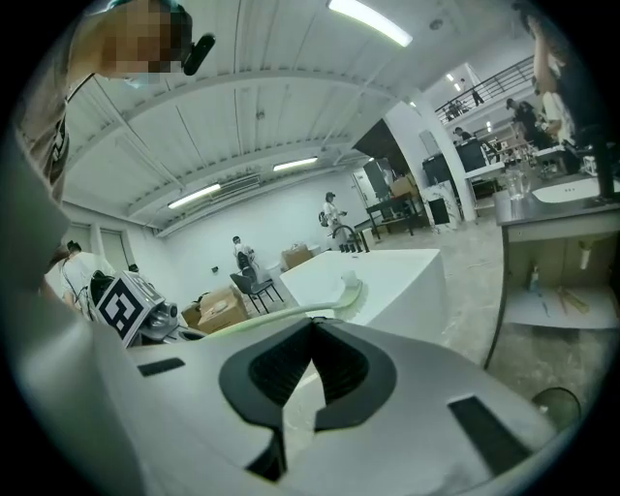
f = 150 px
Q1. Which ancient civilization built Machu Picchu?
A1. The Inca civilization built Machu Picchu in the 15th century.

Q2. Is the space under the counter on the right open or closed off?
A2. It is open, with a few items visible inside.

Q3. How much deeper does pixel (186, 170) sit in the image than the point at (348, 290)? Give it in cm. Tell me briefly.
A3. Close to 179 cm.

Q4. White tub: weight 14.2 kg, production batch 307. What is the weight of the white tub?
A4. 14.2 kg

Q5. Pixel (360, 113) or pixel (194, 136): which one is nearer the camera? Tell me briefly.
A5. Pixel (194, 136), I think.

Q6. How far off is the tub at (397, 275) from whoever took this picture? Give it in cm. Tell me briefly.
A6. Maybe 67 cm.

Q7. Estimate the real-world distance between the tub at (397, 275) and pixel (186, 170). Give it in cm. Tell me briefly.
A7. It's about 350 cm.

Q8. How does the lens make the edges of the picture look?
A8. Curved and dark, like a fisheye view

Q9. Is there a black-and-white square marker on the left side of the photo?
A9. Yes, there is a black-and-white square marker on the left.

